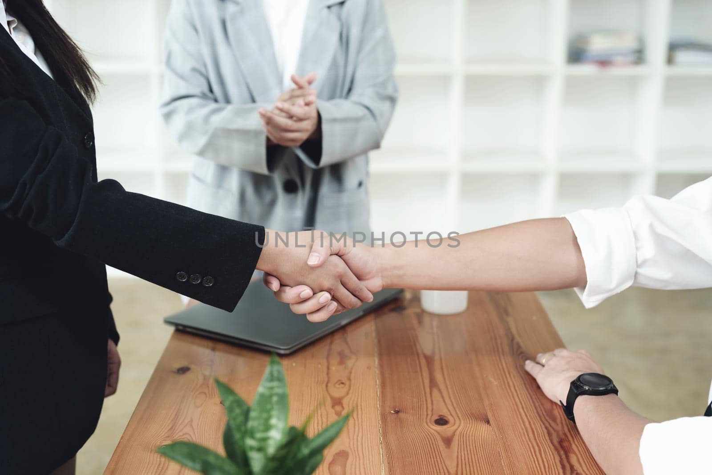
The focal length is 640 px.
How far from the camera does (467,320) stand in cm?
126

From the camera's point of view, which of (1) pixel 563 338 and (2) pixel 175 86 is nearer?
(2) pixel 175 86

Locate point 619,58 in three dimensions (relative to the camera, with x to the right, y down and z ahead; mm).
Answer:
(1301, -880, 3158)

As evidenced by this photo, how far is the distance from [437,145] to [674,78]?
1306 mm

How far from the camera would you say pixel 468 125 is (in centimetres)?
343

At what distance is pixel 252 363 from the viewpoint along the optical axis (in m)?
1.06

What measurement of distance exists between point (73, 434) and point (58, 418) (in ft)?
0.15

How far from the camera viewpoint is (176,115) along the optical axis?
165 cm

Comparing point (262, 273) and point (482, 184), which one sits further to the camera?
point (482, 184)

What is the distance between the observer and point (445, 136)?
11.2 feet

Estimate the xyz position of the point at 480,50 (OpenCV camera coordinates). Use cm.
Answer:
(65, -98, 334)

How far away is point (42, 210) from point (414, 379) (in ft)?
1.96

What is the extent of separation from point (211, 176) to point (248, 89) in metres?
0.25

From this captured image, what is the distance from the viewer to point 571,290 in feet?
11.5

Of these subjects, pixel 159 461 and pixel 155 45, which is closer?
pixel 159 461

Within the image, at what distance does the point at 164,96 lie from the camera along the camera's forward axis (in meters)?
1.70

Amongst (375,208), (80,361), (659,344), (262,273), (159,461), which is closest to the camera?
(159,461)

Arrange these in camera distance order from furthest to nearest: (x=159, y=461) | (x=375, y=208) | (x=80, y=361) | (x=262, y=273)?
(x=375, y=208)
(x=262, y=273)
(x=80, y=361)
(x=159, y=461)

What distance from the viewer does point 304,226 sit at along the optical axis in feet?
5.74

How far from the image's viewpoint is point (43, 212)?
0.87 metres

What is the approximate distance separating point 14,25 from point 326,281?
25.9 inches

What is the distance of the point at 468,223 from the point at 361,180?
1872 mm

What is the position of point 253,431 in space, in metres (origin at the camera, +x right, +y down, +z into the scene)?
(-0.08, 0.15, 0.50)
